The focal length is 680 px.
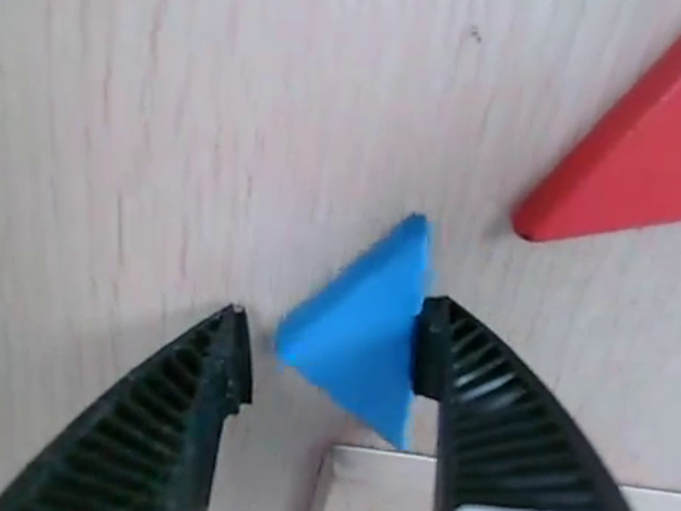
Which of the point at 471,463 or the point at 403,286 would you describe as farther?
the point at 403,286

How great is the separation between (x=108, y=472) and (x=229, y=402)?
0.093ft

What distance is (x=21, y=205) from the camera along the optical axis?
0.109 m

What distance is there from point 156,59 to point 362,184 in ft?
0.124

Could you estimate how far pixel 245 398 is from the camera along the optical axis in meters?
0.125

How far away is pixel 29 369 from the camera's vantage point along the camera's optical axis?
12.5 cm

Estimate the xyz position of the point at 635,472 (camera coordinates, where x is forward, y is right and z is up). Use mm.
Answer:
(146, 61, -45)

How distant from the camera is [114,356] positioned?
0.125m

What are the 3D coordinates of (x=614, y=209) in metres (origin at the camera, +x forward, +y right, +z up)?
(0.111, 0.043, 0.007)

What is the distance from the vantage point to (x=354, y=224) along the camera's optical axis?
11.5 cm

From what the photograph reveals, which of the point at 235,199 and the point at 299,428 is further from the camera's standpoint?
the point at 299,428

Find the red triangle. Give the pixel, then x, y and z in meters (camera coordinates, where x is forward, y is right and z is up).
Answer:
(666, 157), at (0.107, 0.050, 0.015)

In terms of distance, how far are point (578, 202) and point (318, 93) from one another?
1.76 inches

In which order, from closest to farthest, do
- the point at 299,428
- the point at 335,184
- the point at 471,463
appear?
the point at 471,463 < the point at 335,184 < the point at 299,428

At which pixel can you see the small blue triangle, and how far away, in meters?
(356, 324), 0.118 meters

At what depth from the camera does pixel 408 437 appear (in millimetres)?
137

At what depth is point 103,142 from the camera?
0.105 meters

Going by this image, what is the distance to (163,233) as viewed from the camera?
114mm

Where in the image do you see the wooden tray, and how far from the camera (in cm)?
[392,481], 13.8 cm

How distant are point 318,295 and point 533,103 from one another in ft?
0.156
